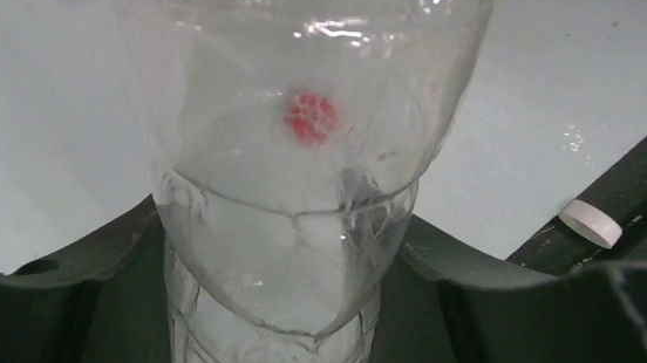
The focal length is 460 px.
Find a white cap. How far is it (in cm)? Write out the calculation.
Location: (586, 220)
Opposite edges: (582, 236), (599, 211)
Size in the image = sqrt((599 - 582)**2 + (236 - 211)**2) = 30 px
Physical size ~ 1.7 cm
Distance from the camera = focal length * physical size / size in the image = 460 * 1.7 / 30 = 26.1 cm
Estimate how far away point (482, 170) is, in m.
0.273
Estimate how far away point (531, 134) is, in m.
0.268
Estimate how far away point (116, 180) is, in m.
0.335
